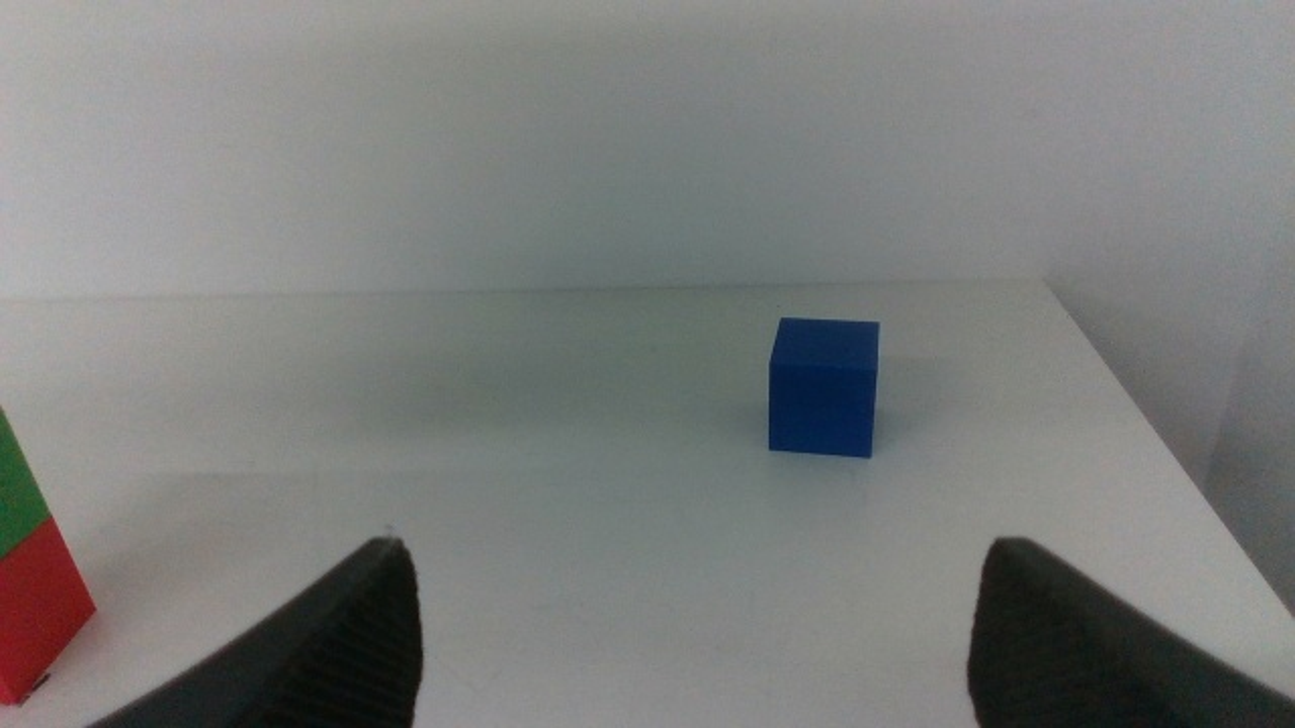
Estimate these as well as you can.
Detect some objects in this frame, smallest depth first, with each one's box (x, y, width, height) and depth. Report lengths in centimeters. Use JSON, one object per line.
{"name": "green block", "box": [0, 411, 49, 147], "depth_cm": 33.1}
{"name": "red block", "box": [0, 518, 95, 186], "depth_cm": 34.3}
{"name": "blue cube", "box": [769, 317, 111, 140], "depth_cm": 42.8}

